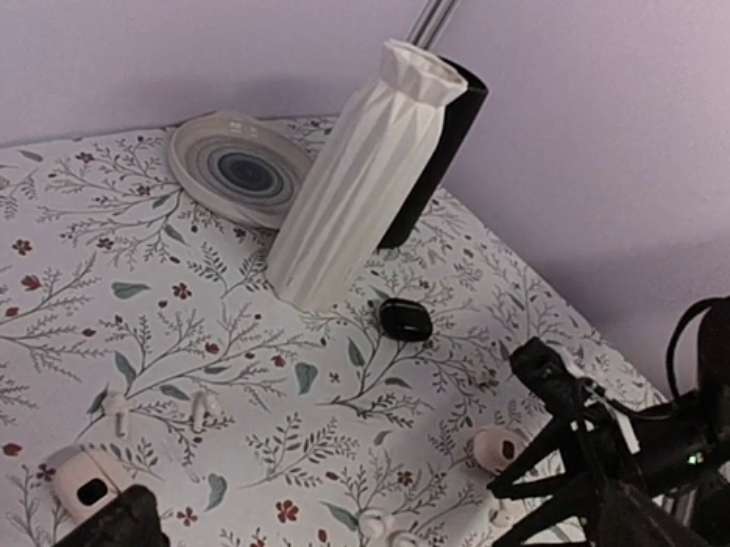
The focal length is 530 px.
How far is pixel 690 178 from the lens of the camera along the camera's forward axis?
622 millimetres

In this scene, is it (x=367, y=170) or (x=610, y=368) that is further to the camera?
(x=610, y=368)

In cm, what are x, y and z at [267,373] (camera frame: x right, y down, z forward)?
(-7.7, 7.9, 41.0)

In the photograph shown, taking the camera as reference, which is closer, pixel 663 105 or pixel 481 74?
pixel 663 105

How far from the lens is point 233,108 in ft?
2.14

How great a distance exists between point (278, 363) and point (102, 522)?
0.35 m

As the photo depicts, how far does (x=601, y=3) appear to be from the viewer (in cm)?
63.0

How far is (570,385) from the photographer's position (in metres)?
0.28

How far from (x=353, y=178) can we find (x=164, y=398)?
21.1 cm

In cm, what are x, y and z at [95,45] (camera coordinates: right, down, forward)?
(-26.4, -21.9, 44.2)

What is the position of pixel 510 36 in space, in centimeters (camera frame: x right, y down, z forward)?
(22.0, -35.7, 72.9)

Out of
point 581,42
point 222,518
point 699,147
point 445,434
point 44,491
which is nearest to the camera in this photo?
point 44,491

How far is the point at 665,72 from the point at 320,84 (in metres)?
0.49

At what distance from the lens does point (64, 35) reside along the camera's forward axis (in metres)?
0.41

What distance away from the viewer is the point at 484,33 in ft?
2.47

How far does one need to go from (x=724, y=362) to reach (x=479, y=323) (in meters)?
0.37

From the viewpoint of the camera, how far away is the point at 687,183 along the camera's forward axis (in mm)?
626

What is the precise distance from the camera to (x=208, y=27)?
525 millimetres

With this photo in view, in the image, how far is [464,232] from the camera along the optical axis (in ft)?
2.39

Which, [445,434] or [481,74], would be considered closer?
[445,434]

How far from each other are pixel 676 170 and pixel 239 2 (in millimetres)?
598

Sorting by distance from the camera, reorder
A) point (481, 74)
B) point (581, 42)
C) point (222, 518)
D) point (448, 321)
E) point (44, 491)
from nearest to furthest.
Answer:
point (44, 491) < point (222, 518) < point (448, 321) < point (581, 42) < point (481, 74)

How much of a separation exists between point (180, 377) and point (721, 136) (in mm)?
691
